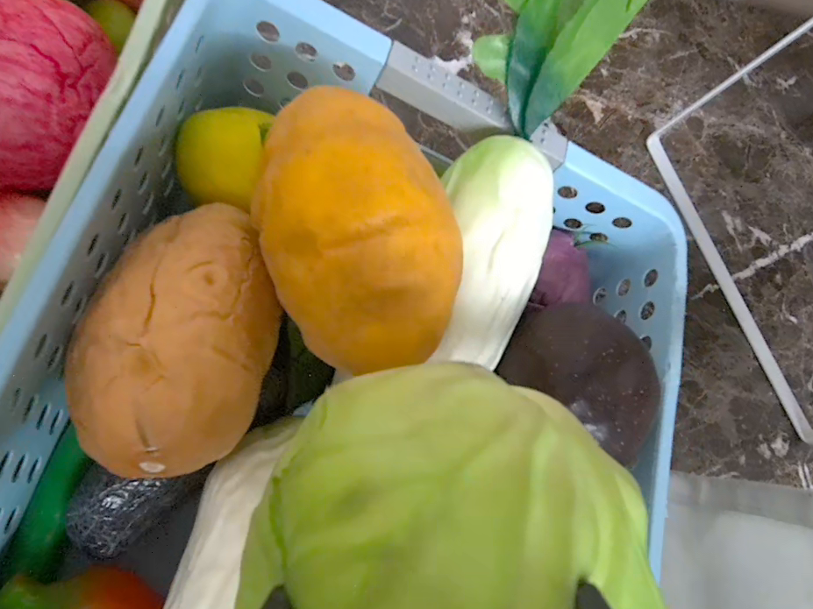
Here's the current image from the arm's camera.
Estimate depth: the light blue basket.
21.8cm
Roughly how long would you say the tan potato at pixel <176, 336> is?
8.3cm
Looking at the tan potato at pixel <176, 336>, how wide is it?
5.2cm
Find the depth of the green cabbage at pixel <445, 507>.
8.5cm
